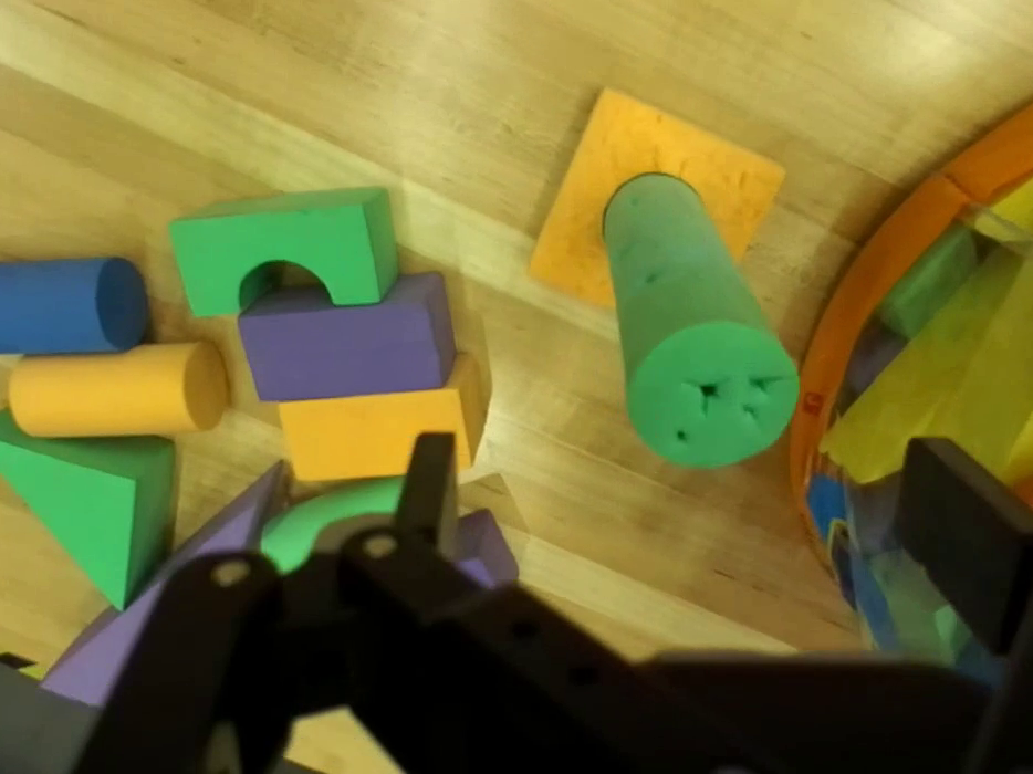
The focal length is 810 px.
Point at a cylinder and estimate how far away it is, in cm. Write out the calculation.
Position in the image: (51, 305)
Edges: (29, 262), (33, 354)
Span in the image = √((33 − 29)² + (354 − 262)²) = 92 px
Actual span ≈ 3.6 cm
Depth = focal length × actual span / span in the image = 810 × 3.6 / 92 = 31.7 cm
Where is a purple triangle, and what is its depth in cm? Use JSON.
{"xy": [81, 678], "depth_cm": 38.7}
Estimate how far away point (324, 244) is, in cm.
29.4
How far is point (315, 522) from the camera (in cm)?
34.7
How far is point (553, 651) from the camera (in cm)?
8.6
